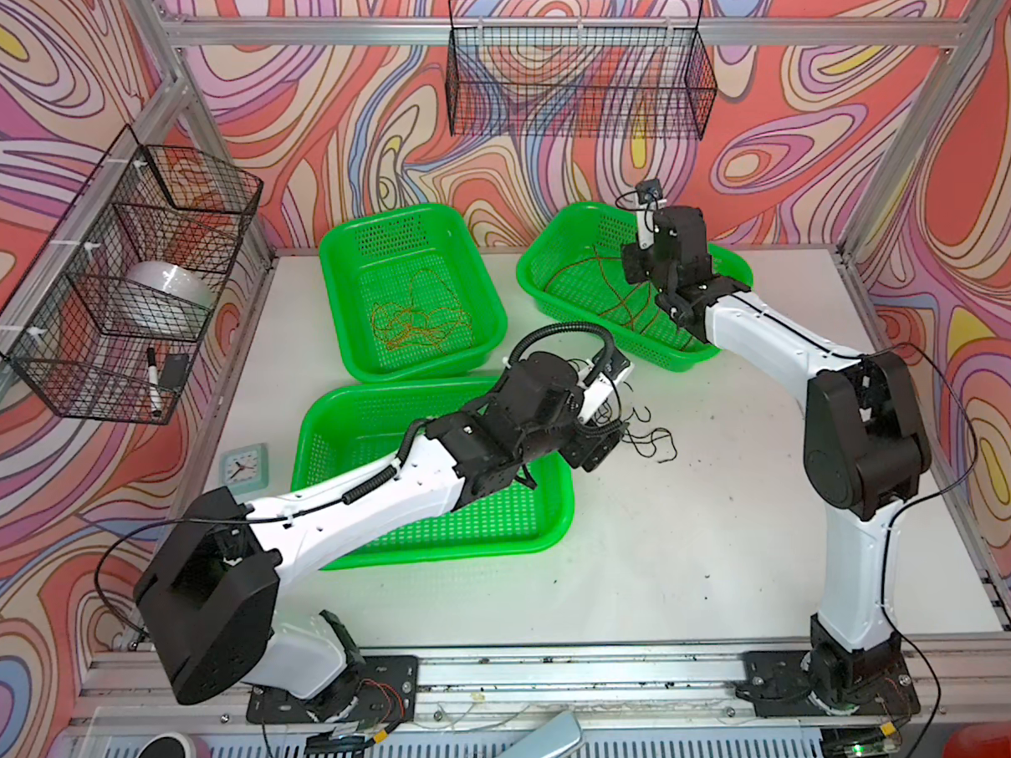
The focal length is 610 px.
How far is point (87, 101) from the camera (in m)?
0.78
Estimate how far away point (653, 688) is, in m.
0.76
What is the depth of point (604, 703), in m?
0.74
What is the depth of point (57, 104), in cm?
73.0
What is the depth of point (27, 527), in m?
0.68
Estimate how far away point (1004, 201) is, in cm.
87.8
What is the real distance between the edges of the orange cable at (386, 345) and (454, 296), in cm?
15.6
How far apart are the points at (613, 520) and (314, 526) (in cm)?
53.3
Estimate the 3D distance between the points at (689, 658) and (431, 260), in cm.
80.8
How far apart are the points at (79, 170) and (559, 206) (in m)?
0.76
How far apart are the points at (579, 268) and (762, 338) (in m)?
0.60
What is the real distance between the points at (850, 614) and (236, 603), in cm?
58.1
